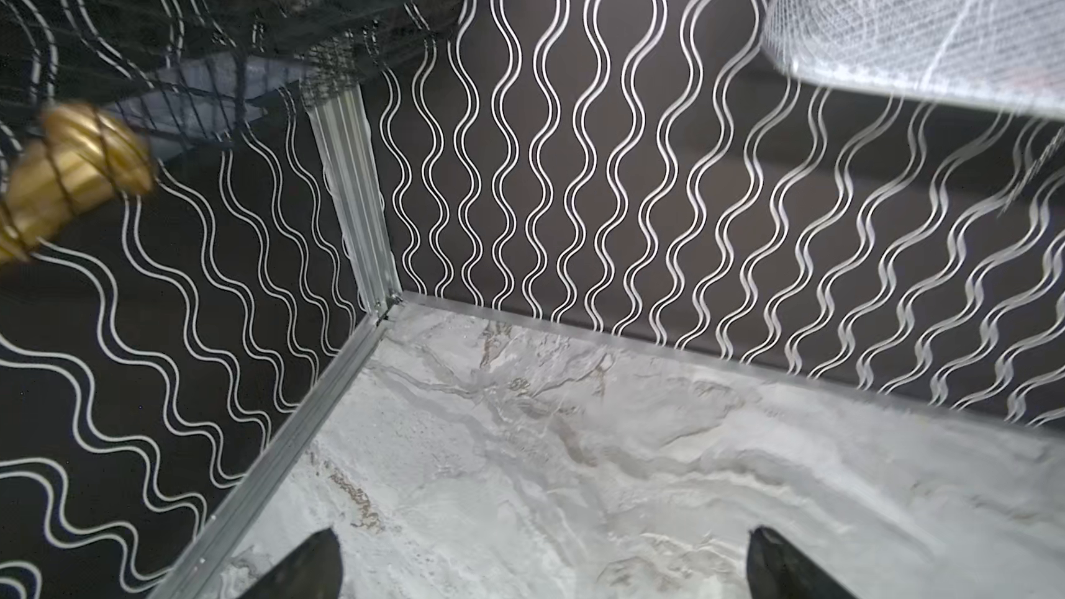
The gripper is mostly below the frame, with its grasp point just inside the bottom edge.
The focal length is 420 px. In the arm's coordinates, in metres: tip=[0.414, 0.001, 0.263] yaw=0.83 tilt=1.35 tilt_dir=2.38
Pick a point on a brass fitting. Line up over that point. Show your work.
Brass fitting: at (58, 180)
Going straight down, the gripper lands: below the picture
Error right in the picture: about -0.144 m
Error up in the picture: about 0.078 m
Picture right, in the arm's axes = (cos(yaw), sin(yaw)) = (cos(0.83), sin(0.83)) = (0.675, 0.738)
Picture up, in the arm's axes = (-sin(yaw), cos(yaw)) = (-0.738, 0.675)
Move = error right * picture right + error up * picture up = -0.144 * (0.675, 0.738) + 0.078 * (-0.738, 0.675) = (-0.155, -0.054) m
New position = tip + move = (0.414, 0.001) + (-0.155, -0.054) = (0.259, -0.053) m
Distance to move = sqrt((-0.155)^2 + (-0.054)^2) = 0.164 m
Lined up to begin with (within 0.02 m)? 0.164 >= 0.02, so no
